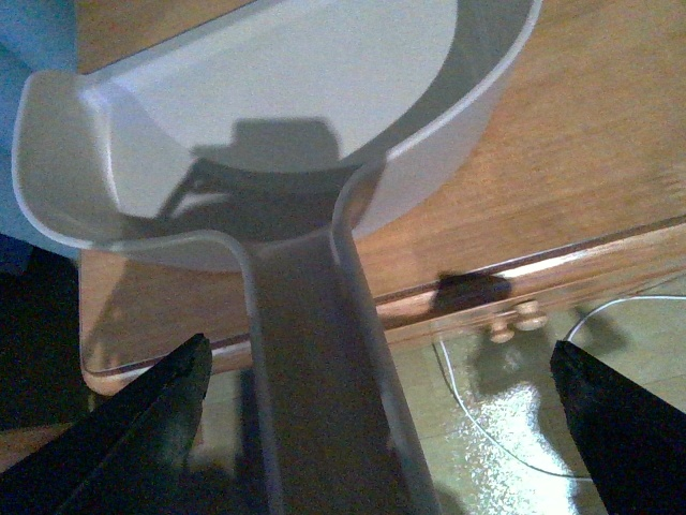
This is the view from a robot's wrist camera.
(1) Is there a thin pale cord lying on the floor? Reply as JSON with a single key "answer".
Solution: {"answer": "yes"}
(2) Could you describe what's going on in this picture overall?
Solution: A pale dustpan with a long, wide handle rests on a wooden surface, its handle sticking out over the edge toward the camera. Two dark gripper fingers reach in from the lower left and right, on either side of the handle. Below is a shiny floor with a thin cord on it, and something blue shows in the top left corner.
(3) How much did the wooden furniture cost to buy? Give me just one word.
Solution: Unknown
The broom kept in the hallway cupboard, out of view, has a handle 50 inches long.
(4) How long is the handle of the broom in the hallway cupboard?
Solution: 50 inches
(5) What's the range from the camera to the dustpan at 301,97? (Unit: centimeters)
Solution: approximately 20.5 cm
